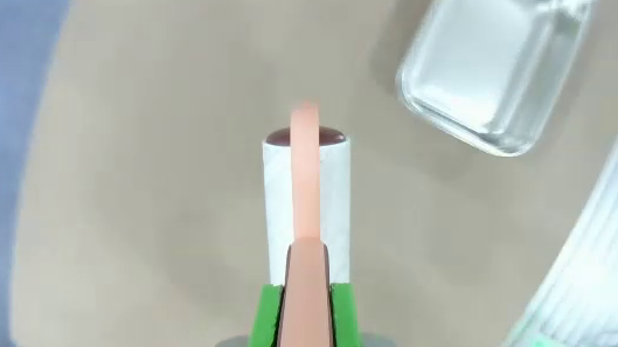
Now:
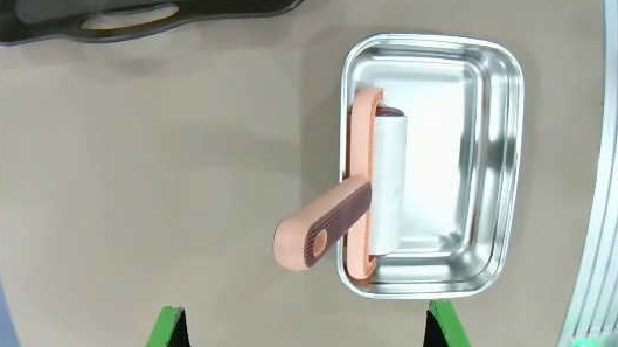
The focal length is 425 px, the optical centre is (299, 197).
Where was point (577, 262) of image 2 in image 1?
[581, 212]
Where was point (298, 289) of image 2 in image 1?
[345, 111]
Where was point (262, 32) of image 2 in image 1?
out of view
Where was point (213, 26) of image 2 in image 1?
out of view
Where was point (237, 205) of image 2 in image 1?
[328, 17]
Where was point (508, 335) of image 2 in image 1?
[502, 252]
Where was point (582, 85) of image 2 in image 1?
out of view
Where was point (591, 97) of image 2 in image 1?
out of view
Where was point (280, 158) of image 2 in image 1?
out of view
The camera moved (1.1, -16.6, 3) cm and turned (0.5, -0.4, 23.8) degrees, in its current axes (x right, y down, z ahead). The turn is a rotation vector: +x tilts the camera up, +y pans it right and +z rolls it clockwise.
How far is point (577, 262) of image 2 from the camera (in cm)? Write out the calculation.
Same point in image 1: (581, 212)
Lens distortion: too large to triangulate
Depth: about 35.0 cm
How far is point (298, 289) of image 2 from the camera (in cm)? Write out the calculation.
Same point in image 1: (345, 111)
Lens distortion: small
With the camera's turn undone = (345, 111) rotated by (-0.5, 0.4, -23.8) degrees = (310, 103)
Shift in y = 103 - 289 = -186 px
Pixels from centre = 103 - 197 = -94 px
Depth = (focal length * move down - pixels from centre * move ahead) / shift = (425 * (-16.6) - (-94) * 3) / (-186) = (-7055 - (-282)) / (-186) = -6773 / (-186) = 36.4 cm
